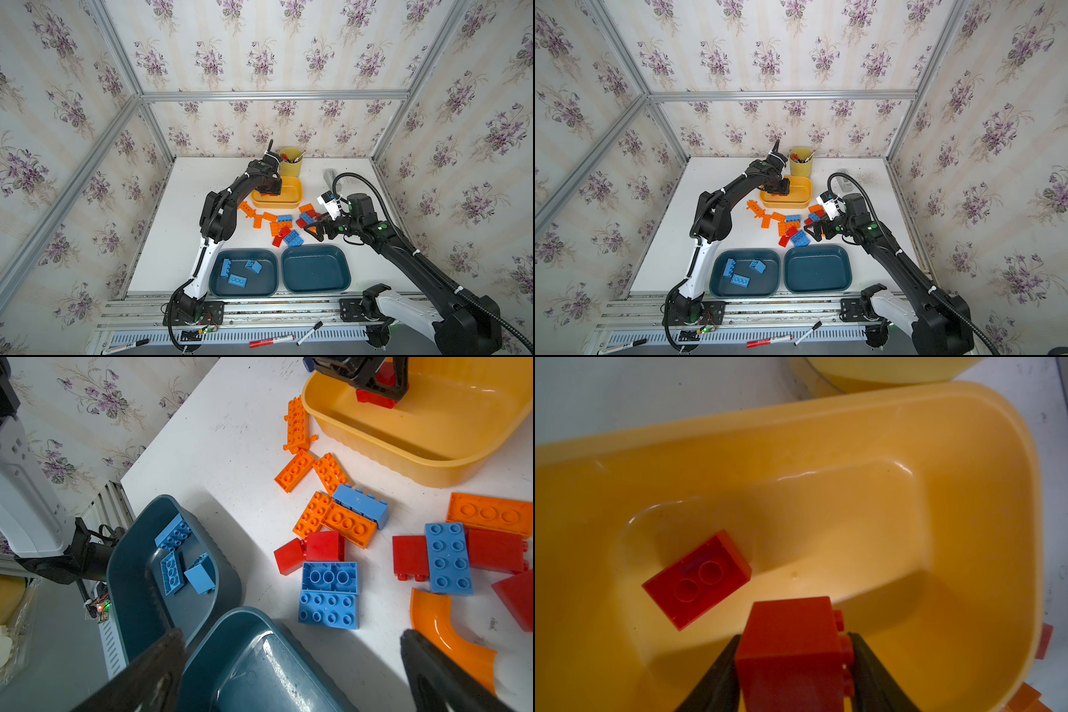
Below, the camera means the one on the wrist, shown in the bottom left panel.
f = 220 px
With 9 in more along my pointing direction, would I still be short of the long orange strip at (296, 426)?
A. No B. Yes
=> B. Yes
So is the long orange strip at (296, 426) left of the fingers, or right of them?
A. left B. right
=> B. right
